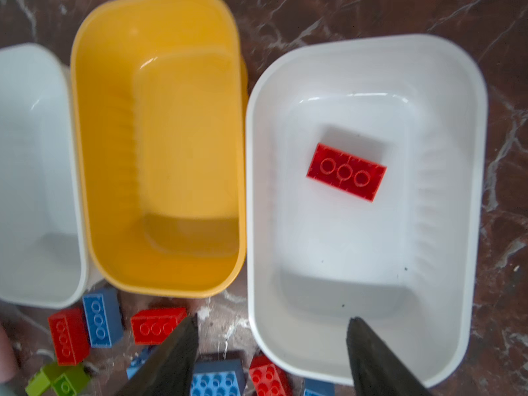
Q: Which side would I find the yellow tub at (159, 72) on relative to my fingers, left or right?
A: left
Q: How far from the camera would you say the yellow tub at (159, 72) is?
A: about 0.254 metres
Q: In the wrist cam, what up/down offset separates the end effector's pointing axis from the yellow tub at (159, 72)?
A: up by 0.094 metres
Q: Which gripper-frame move puts the fingers right at the red lego at (337, 168)?
A: right by 0.066 metres, then up by 0.018 metres, then forward by 0.135 metres
Q: What's the distance between the gripper's fingertips and the blue lego at (218, 377)?
A: about 0.223 metres
Q: How far to the left or right of where the gripper is pointing is the blue brick at (102, 311)?
A: left by 0.207 metres
Q: Range to the blue brick at (102, 311)?
A: about 0.281 metres
